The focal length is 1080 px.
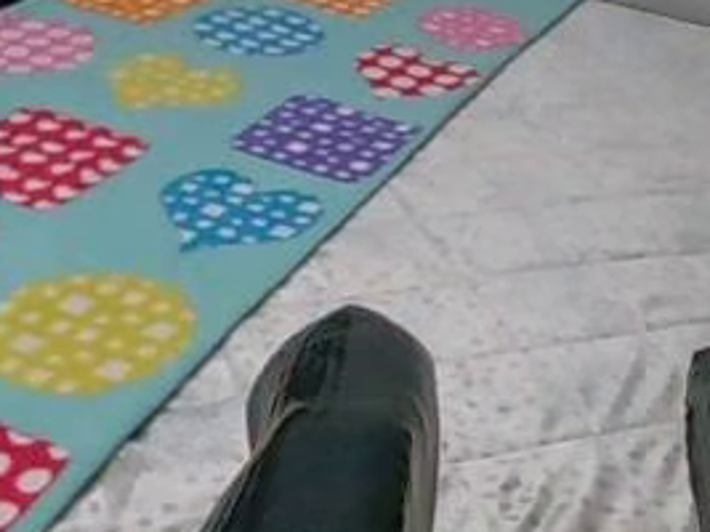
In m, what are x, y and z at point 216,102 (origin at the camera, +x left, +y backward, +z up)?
(0.119, -0.989, 0.143)

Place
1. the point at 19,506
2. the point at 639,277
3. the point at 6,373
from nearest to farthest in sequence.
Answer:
the point at 19,506 → the point at 6,373 → the point at 639,277

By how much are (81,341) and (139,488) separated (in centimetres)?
13.3

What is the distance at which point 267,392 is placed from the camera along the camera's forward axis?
89 mm

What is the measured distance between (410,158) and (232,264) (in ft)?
0.758

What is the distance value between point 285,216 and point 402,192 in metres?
0.106

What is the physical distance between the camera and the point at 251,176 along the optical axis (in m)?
0.885

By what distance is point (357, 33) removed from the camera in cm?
114.7

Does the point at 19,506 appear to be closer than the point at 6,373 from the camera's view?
Yes

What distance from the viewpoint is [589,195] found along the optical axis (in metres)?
0.910

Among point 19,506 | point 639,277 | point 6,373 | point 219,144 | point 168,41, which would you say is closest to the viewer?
point 19,506

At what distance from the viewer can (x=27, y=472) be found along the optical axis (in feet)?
1.942

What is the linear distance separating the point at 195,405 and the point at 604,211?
15.90 inches

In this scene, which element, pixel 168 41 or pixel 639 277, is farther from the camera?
pixel 168 41

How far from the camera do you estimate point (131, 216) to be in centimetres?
81.9

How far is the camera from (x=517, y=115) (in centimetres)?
103.3

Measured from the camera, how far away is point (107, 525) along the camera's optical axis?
1.861 ft

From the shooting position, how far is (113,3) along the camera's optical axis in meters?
1.146

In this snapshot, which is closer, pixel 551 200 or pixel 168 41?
pixel 551 200

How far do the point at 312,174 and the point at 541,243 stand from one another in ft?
0.644

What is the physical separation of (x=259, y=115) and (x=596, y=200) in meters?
0.304

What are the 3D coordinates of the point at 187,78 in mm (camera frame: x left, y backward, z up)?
(149, -1024, 169)

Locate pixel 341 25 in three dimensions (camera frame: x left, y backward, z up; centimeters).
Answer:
(1.1, -116.2, 25.0)
